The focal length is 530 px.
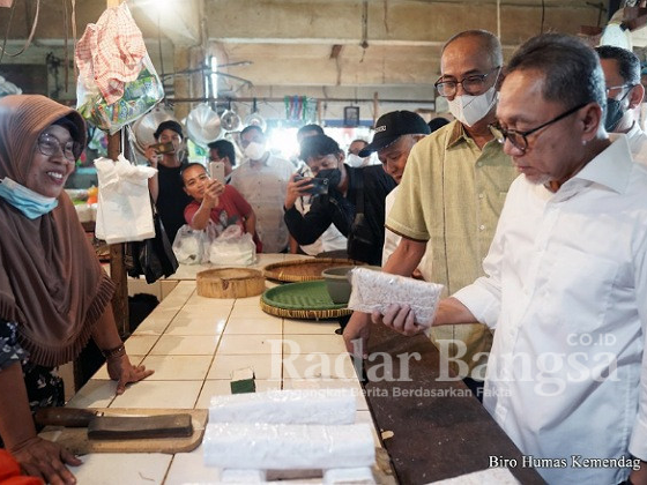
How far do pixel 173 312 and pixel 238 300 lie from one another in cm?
37

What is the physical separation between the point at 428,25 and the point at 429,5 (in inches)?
10.8

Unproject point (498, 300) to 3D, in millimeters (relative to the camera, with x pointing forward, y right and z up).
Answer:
(1821, 605, -202)

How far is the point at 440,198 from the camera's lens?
218cm

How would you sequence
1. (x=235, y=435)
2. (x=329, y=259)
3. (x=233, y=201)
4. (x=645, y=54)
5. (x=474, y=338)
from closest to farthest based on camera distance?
(x=235, y=435) → (x=474, y=338) → (x=329, y=259) → (x=233, y=201) → (x=645, y=54)

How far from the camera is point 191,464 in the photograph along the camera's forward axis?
137 centimetres

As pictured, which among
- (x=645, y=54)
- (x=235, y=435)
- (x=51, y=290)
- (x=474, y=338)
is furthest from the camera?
(x=645, y=54)

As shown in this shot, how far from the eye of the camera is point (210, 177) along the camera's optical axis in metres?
4.10

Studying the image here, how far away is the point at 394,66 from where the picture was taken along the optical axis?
1175 cm

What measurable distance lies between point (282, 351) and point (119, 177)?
1.13m

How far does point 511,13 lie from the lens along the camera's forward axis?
7469mm

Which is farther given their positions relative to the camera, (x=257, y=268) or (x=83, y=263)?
(x=257, y=268)

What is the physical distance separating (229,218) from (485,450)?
309 cm

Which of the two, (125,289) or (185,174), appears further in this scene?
(185,174)

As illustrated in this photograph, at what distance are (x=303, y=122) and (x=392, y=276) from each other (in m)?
7.97

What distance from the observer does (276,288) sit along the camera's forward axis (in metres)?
2.87

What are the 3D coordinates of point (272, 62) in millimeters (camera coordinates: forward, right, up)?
(11607, -1137, 3973)

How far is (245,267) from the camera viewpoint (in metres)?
3.58

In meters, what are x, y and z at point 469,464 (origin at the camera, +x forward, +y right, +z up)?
(1.32, 0.37, -0.56)

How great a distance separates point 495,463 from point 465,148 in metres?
1.27

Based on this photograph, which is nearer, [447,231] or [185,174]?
[447,231]

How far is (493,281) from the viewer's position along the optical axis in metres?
1.86

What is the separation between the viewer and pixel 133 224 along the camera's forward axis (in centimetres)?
253
